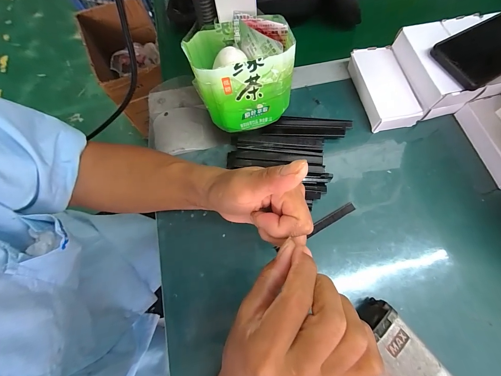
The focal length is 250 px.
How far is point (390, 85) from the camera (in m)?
0.355
